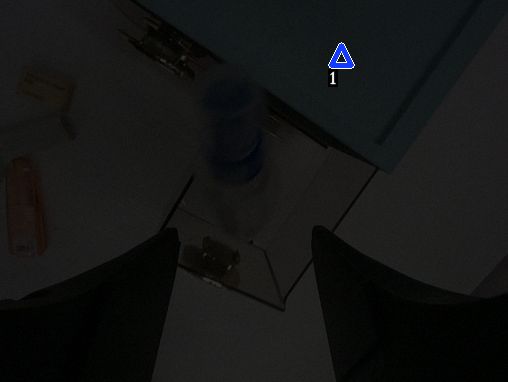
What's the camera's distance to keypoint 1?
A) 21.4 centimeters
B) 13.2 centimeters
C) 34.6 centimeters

B

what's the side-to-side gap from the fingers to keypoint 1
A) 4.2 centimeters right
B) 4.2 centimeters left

A

